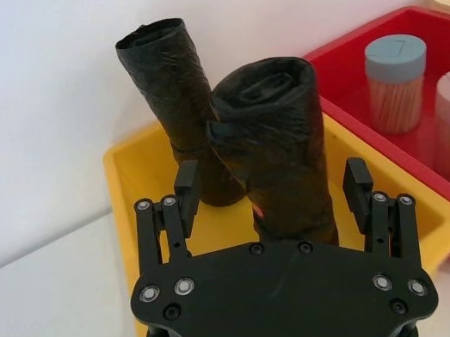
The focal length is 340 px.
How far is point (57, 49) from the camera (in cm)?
27.5
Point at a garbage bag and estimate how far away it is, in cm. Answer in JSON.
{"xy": [157, 56], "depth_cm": 22.0}
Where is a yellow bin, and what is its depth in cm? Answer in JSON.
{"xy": [140, 164], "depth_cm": 34.0}
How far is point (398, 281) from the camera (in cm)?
10.6
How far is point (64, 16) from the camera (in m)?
0.27
